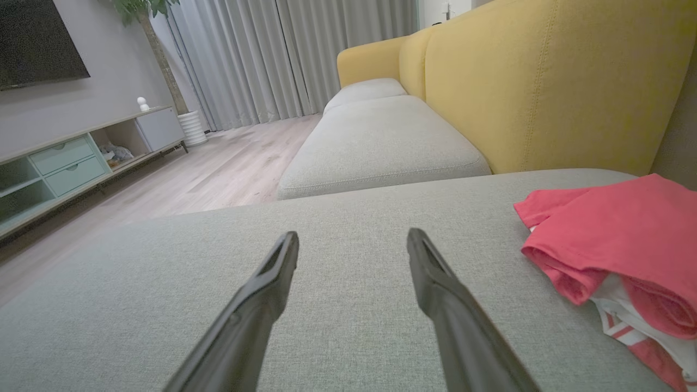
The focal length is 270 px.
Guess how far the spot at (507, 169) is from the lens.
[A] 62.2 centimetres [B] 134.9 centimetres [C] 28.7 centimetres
[A]
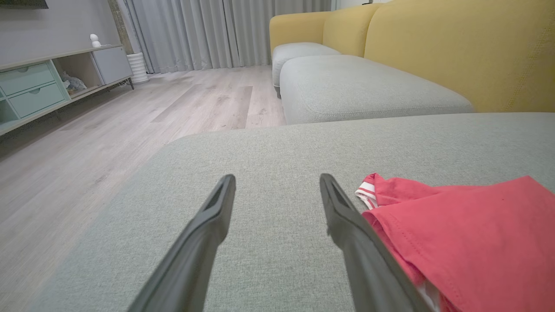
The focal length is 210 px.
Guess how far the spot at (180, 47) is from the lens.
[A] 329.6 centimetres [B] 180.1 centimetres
[A]
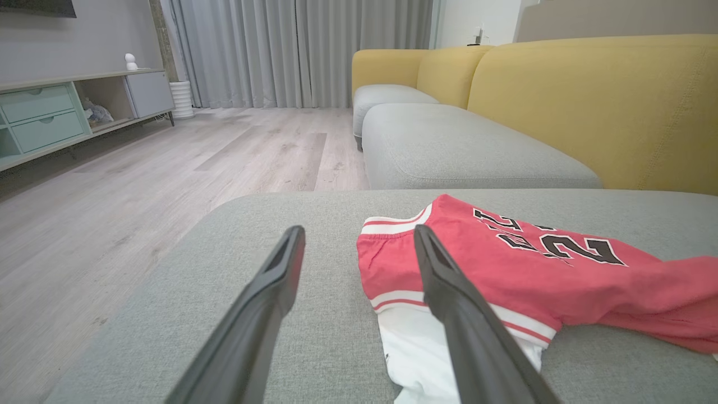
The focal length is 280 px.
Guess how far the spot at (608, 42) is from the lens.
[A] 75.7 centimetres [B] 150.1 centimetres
[A]
